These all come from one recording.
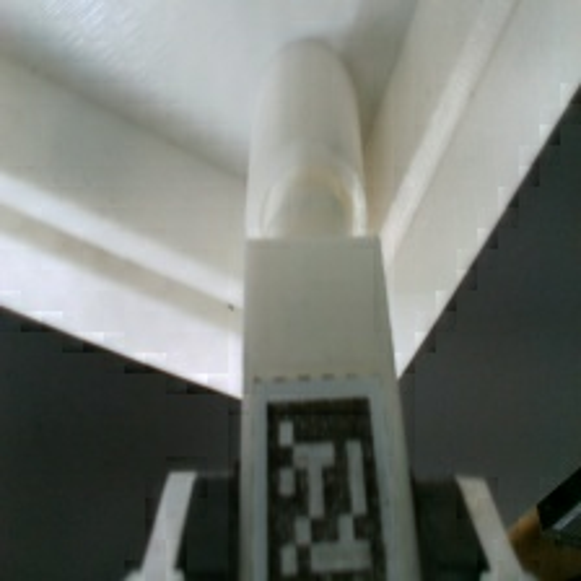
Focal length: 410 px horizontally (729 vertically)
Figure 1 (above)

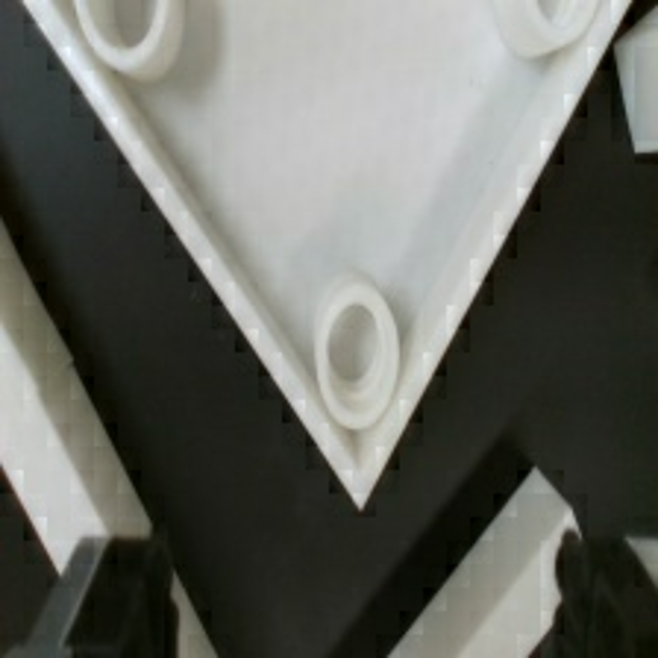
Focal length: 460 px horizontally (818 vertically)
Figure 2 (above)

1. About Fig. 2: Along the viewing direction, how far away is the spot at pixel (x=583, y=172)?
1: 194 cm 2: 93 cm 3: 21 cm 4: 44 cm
3
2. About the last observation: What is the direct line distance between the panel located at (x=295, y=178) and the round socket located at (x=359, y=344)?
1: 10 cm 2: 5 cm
2
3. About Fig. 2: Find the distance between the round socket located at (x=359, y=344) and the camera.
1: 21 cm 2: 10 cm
1
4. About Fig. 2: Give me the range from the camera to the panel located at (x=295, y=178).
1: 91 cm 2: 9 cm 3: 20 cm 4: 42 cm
3
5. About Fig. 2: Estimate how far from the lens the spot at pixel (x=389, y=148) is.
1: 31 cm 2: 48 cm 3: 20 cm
3
